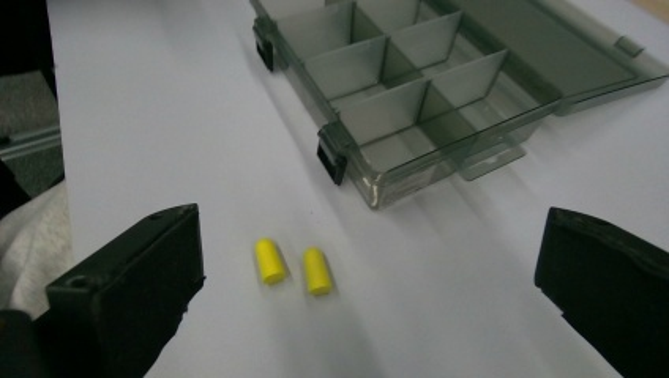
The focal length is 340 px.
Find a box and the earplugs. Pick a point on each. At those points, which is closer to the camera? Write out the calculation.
Box: at (395, 103), depth: about 21.2 cm
Earplugs: at (270, 260), depth: about 18.0 cm
Compare the depths: 18.0 < 21.2
Closer to the camera: earplugs
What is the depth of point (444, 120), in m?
0.210
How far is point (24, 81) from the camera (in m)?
1.185
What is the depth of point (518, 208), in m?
0.209
